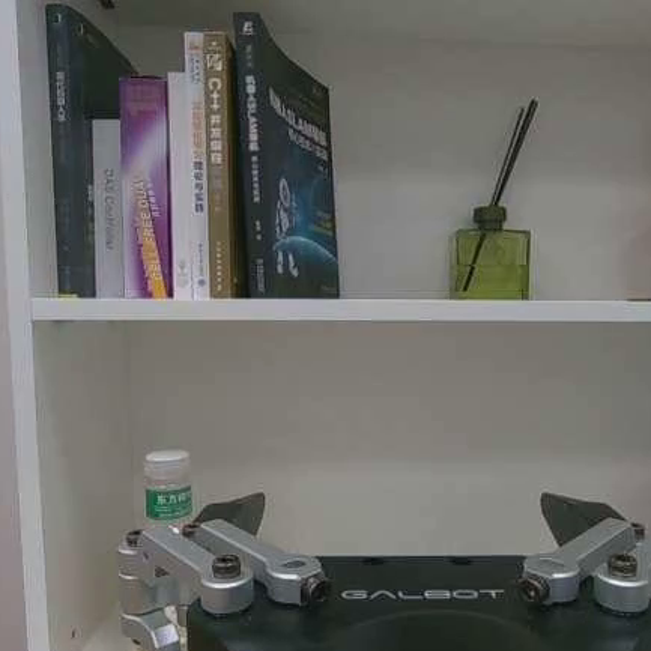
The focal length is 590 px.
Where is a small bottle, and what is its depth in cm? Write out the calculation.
Position in the image: (489, 254)
Opposite edges: (453, 252), (529, 252)
Size in pixels = 529 − 453 = 76 px
True size ≈ 9.3 cm
Depth = focal length × true size / size in pixels = 590 × 9.3 / 76 = 72.2 cm
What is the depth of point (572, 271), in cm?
76.7
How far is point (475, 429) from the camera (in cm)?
77.5
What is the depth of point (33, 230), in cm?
49.3
